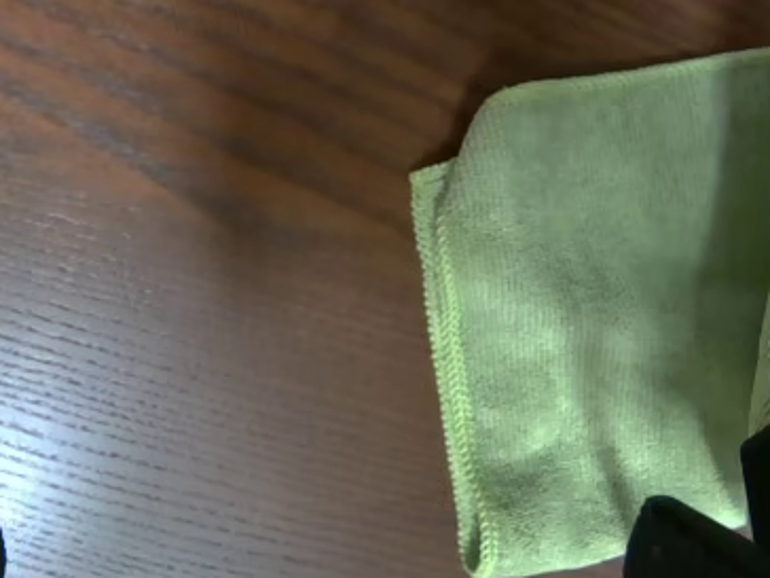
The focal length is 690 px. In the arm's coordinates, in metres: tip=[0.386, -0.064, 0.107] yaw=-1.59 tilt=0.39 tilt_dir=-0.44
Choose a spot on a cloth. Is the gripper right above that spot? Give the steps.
Cloth: at (699, 219)
Where the gripper would land: (240, 355)
Gap right in the image ≈ 0.144 m
Gap up in the image ≈ 0.044 m
Image right, in the arm's axes = (cos(yaw), sin(yaw)) = (cos(-1.59), sin(-1.59)) = (-0.019, -1.000)
Image up, in the arm's axes = (-sin(yaw), cos(yaw)) = (1.000, -0.019)
Move = gap right × image right + gap up × image up = 0.144 × (-0.019, -1.000) + 0.044 × (1.000, -0.019) = (0.041, -0.145) m
Target = tip + move = (0.386, -0.064) + (0.041, -0.145) = (0.427, -0.209) m
Length of the move = √(0.041² + (-0.145)²) = 0.151 m
Lined up (within 0.02 m)? 0.151 ≥ 0.02, so no
